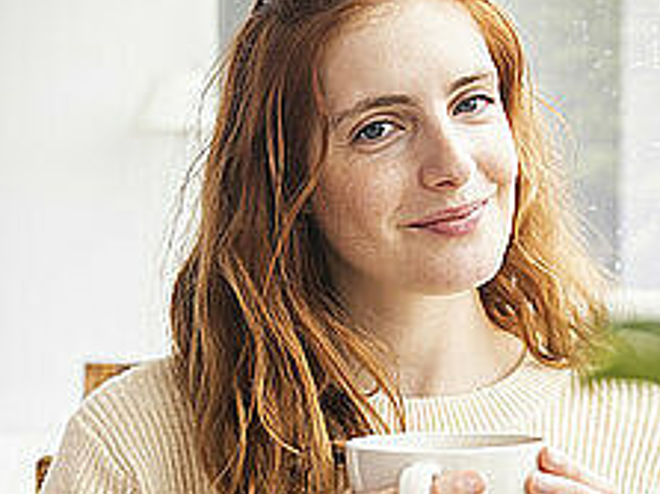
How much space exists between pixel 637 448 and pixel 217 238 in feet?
1.10

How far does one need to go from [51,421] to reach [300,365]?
19.6 ft

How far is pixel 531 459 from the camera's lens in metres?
0.75

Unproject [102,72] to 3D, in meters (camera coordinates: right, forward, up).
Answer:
(-0.98, 6.82, 0.75)

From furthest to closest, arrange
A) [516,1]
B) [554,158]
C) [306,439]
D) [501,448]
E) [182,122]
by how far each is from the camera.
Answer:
[182,122] → [516,1] → [554,158] → [306,439] → [501,448]

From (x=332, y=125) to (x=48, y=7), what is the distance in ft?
19.3

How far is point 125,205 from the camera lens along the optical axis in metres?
6.85

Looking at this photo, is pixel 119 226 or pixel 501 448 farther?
pixel 119 226

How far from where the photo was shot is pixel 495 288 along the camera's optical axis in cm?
121

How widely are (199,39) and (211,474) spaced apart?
5993mm

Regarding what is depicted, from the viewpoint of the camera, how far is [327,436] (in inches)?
42.3

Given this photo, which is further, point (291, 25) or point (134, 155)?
point (134, 155)

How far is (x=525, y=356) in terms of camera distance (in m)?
1.17

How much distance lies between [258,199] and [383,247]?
0.37 feet

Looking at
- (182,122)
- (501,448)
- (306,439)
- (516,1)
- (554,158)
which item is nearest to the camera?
(501,448)

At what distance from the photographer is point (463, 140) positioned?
108 centimetres

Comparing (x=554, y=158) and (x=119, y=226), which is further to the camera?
(x=119, y=226)

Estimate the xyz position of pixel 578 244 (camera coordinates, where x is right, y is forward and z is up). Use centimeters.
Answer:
(19, 126, 0)

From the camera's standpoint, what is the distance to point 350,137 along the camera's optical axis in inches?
43.4

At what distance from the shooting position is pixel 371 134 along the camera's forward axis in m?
1.10

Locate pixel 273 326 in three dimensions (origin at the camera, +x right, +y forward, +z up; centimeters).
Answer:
(-4, 111, -6)

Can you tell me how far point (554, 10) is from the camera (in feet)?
5.12

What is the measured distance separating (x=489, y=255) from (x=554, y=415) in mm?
126
